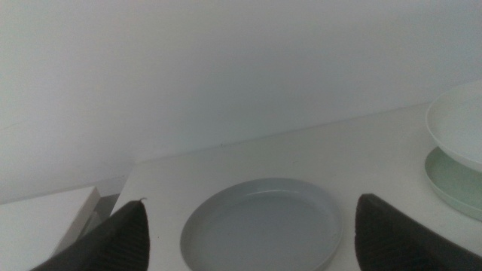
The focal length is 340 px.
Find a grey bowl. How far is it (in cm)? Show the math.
Location: (260, 233)
Edges: (185, 224), (342, 224)
Size in the image = 342 - 185 = 157 px
Real size ≈ 18.9 cm
Depth = focal length * real size / size in the image = 340 * 18.9 / 157 = 40.9 cm
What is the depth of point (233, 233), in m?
0.415
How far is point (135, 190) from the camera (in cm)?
56.8
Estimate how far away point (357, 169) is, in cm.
49.1
